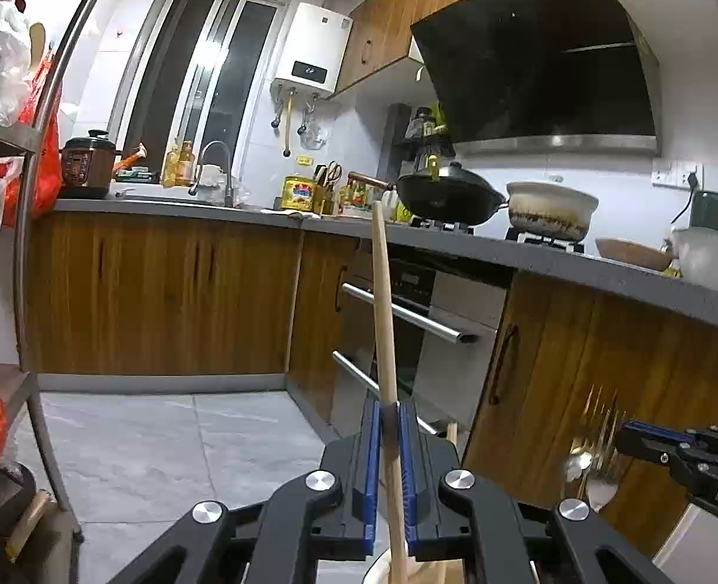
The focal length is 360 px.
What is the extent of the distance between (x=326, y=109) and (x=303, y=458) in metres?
1.807

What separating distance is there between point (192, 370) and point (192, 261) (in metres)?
0.453

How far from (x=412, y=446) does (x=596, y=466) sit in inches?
6.80

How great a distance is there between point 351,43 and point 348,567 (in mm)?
2300

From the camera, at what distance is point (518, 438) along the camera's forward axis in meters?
0.544

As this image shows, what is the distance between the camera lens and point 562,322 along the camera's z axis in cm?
49.7

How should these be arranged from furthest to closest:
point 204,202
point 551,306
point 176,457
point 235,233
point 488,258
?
point 204,202, point 235,233, point 176,457, point 488,258, point 551,306

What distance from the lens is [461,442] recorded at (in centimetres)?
66.3

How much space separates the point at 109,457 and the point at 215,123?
5.726 ft

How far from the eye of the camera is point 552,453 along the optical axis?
0.480 m

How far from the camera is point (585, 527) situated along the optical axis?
0.055 metres

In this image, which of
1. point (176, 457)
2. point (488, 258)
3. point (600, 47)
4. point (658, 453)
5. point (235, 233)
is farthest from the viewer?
point (235, 233)

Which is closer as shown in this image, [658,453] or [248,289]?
[658,453]

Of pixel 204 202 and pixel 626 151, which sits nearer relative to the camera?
pixel 626 151

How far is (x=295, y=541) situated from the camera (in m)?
0.059

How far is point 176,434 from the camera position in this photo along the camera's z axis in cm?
111.2

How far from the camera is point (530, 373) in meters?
0.543

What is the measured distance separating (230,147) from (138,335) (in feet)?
3.723

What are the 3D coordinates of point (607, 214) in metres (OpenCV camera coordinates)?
(0.753, -0.256, 0.907)

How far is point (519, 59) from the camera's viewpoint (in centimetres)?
93.1

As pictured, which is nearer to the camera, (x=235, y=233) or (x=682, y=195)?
(x=682, y=195)

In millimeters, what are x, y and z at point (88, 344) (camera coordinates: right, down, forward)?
(-1085, 178, 1140)

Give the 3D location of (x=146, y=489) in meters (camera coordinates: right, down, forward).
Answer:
(-0.628, 0.545, 0.799)
